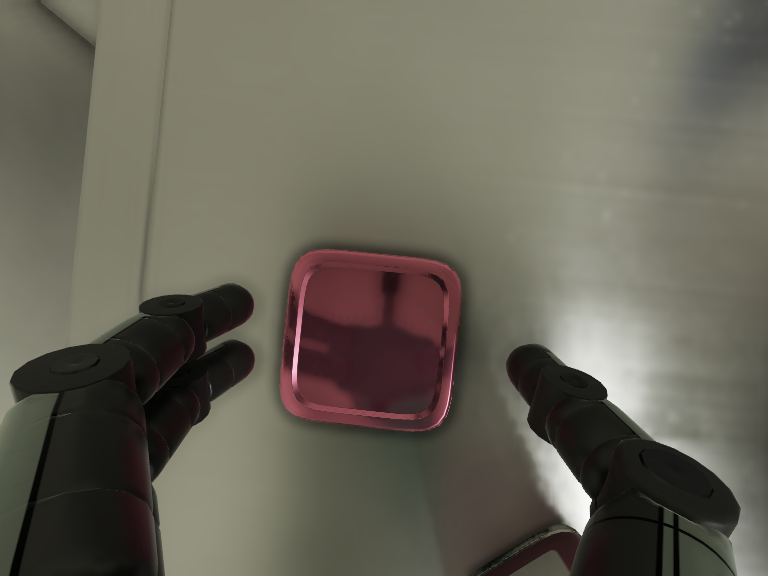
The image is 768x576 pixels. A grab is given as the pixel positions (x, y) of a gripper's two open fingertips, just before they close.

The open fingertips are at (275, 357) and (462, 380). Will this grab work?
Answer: Yes

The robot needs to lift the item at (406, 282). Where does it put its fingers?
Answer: [[278, 325], [466, 346]]

